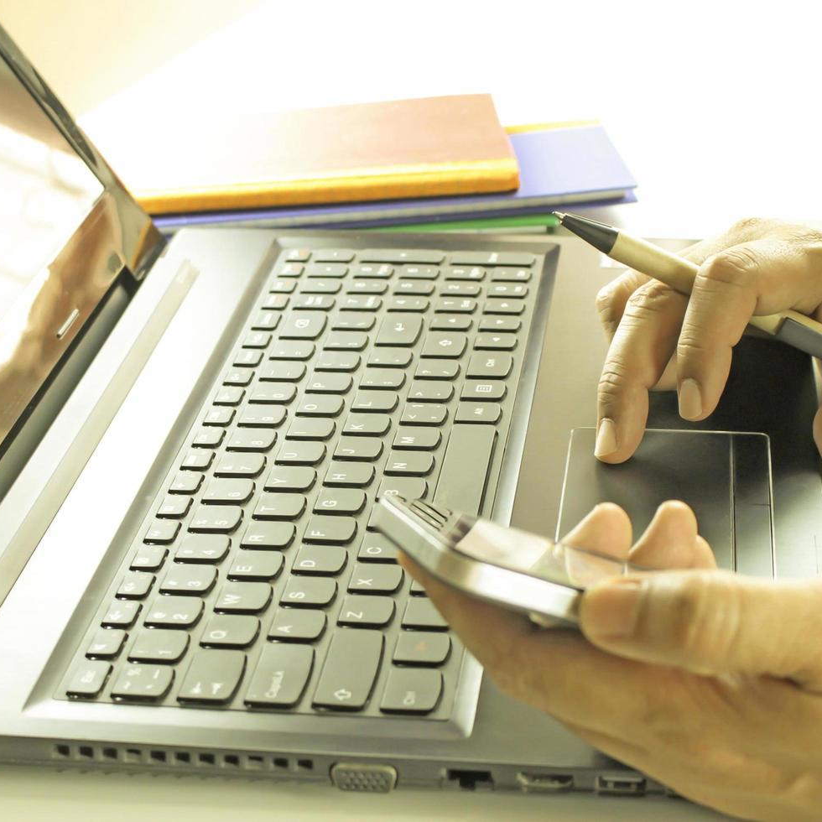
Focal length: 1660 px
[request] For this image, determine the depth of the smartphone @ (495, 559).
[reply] 47.1 cm.
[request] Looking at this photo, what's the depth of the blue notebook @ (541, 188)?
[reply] 82.1 cm.
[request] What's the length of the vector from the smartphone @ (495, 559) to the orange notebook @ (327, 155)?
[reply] 42.0 cm.
